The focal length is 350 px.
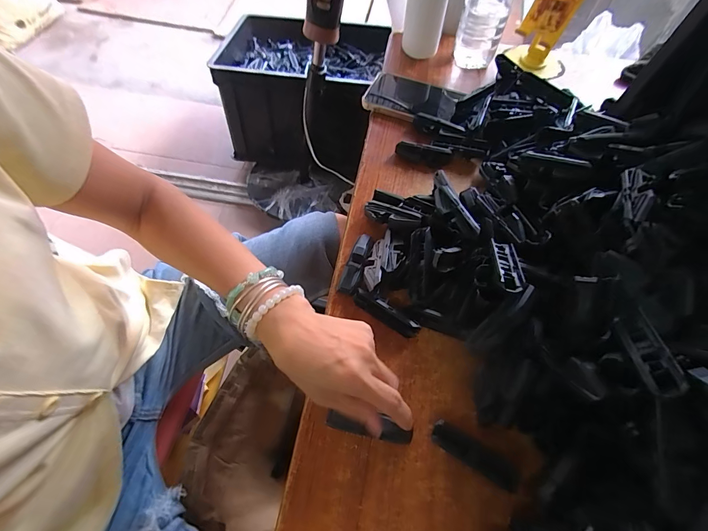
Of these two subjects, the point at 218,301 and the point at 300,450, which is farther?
the point at 218,301

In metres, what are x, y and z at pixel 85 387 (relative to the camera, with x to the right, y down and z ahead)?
(-0.202, 0.092, 0.264)

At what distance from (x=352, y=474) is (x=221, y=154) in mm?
1215

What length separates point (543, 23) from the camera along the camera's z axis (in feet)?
1.680

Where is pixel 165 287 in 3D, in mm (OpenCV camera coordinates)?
(-240, 28, 447)

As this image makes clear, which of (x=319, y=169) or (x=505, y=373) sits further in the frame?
(x=319, y=169)

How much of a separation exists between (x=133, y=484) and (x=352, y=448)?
269 mm

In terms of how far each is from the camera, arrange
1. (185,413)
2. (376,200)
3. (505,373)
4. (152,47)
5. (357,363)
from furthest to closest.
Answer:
(152,47) → (185,413) → (376,200) → (505,373) → (357,363)

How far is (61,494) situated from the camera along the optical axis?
298mm

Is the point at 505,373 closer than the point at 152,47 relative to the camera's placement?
Yes

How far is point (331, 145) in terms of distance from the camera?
3.476 ft

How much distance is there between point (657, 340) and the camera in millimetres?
243

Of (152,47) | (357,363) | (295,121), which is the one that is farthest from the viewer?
(152,47)

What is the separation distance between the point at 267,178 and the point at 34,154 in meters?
0.943

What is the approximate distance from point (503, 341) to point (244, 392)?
0.445 meters

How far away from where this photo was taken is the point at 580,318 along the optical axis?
28.1 centimetres

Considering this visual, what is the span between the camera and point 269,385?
2.013ft

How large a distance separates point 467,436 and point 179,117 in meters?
1.487

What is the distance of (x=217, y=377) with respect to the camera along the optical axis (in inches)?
23.90

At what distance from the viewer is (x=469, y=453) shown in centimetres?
29.0

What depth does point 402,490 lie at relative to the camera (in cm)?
29.2

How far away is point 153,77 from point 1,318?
1727 mm

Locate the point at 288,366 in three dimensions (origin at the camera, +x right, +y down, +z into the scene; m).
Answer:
(-0.052, 0.080, 0.279)
